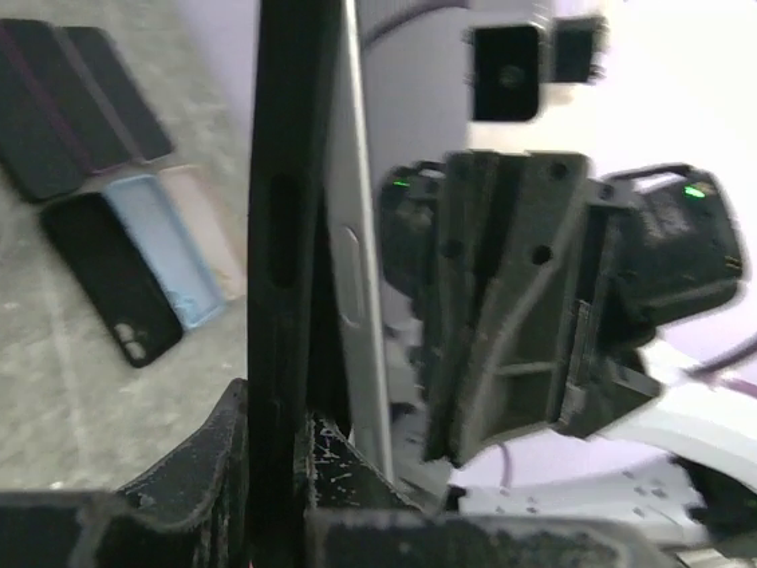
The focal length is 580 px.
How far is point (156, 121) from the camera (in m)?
0.614
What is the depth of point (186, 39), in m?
0.742
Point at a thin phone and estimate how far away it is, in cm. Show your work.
Location: (150, 220)
Edge pixels: (124, 178), (211, 318)
Size in pixels = √((211 − 124)² + (318 − 178)²) = 165 px
Real size ≈ 15.7 cm
Distance from the camera = focal length × real size ÷ size in pixels = 580 × 15.7 ÷ 165 = 55.2 cm
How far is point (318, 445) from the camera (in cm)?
10.0
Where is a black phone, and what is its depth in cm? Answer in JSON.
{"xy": [36, 46], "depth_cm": 50.8}
